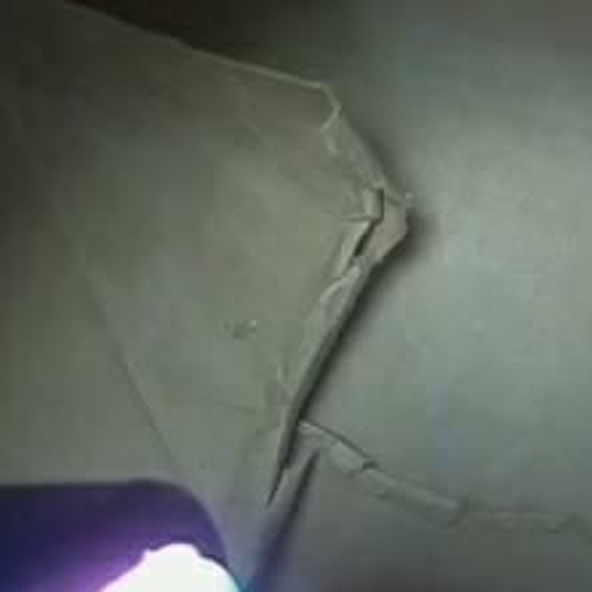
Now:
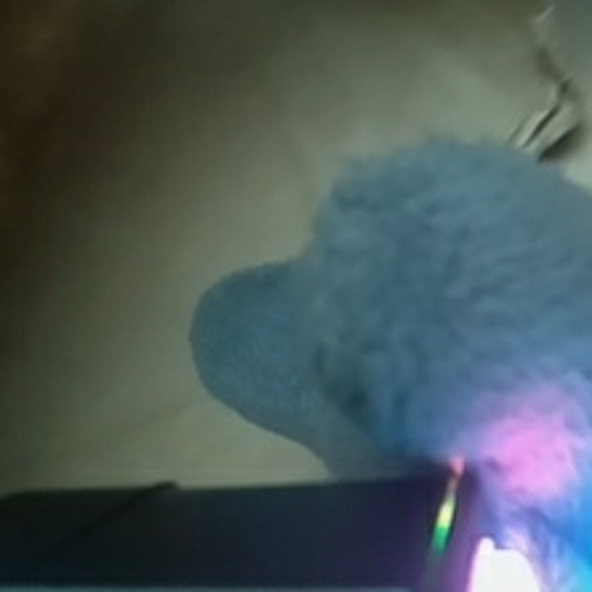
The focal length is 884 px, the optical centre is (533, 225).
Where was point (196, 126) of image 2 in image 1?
out of view
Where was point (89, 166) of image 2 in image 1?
out of view
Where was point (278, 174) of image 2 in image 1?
[73, 330]
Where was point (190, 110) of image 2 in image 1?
out of view
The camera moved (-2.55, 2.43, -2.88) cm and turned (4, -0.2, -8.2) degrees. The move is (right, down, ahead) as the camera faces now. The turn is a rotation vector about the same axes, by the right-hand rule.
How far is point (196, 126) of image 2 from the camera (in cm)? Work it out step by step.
In image 1: out of view, so can't triangulate
Depth ~ 16.3 cm
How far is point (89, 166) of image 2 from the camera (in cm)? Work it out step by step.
In image 1: out of view, so can't triangulate
Depth ~ 16.1 cm
